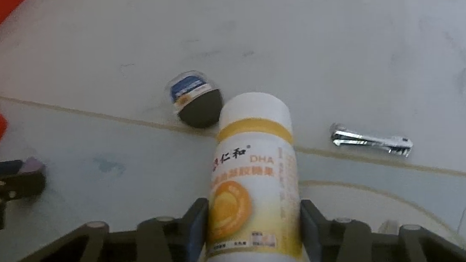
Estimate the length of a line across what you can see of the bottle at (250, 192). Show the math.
Physical size ≈ 3.7 cm
Edge pixels: (210, 192), (298, 192)
Apparent size = 298 − 210 = 88 px
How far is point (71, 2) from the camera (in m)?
0.41
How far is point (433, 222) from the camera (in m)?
0.17
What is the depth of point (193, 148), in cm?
21.8
